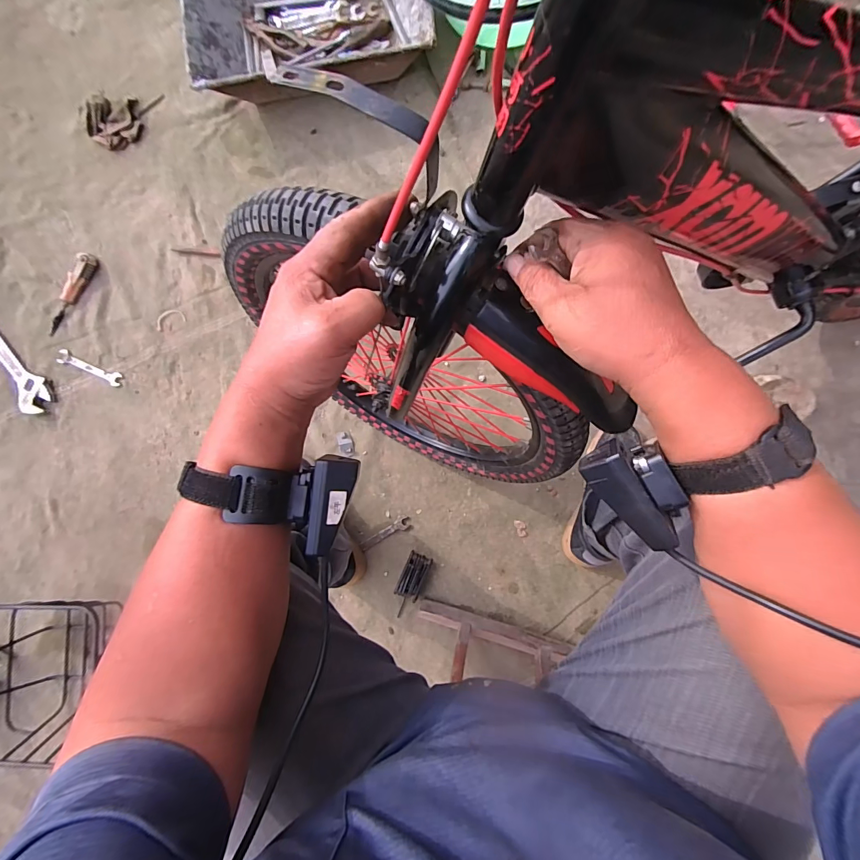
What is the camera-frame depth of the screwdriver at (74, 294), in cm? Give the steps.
Opposite edges: (92, 254), (51, 336)
Actual span across the view ≈ 19.5 cm
Apparent span = sqrt((92 - 51)^2 + (336 - 254)^2) = 92 px
Focal length ≈ 400 px
Depth = focal length * actual span / apparent span = 400 * 19.5 / 92 = 84.8 cm
